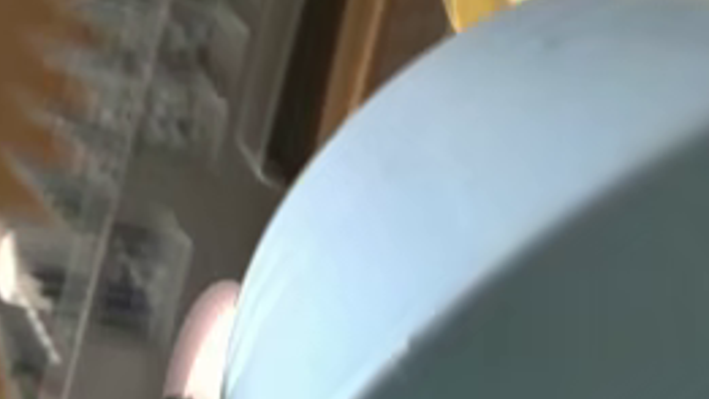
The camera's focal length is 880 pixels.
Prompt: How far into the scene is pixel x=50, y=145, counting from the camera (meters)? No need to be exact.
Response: Around 1.02 m

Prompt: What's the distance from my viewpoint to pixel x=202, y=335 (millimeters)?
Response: Around 440 mm

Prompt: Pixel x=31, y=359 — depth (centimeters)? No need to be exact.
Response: Around 54 cm

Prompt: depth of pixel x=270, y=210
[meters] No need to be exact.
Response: Around 0.44 m

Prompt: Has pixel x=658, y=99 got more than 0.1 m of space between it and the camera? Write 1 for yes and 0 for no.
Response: 0

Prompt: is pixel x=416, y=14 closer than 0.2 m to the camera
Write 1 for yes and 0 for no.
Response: 0

